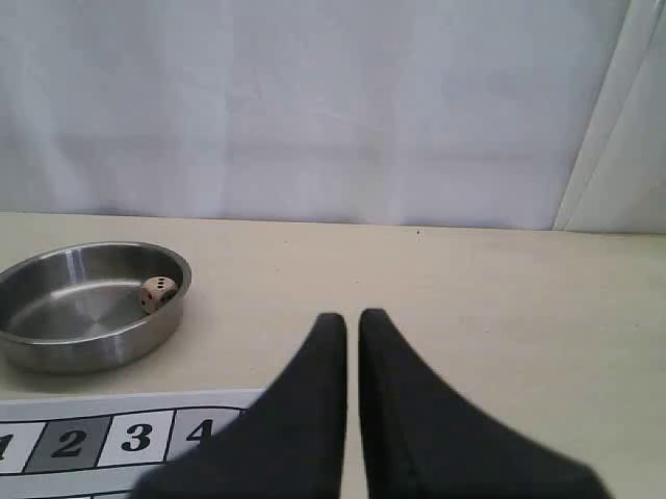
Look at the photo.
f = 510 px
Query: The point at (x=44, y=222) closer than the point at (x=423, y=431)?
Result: No
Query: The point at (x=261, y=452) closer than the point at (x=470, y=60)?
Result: Yes
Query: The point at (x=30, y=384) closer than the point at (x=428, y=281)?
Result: Yes
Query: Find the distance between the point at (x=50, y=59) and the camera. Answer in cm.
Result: Estimated at 62.4 cm.
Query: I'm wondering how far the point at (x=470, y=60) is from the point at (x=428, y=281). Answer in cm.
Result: It's about 27.8 cm.
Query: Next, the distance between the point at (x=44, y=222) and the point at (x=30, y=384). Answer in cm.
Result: Close to 33.0 cm.
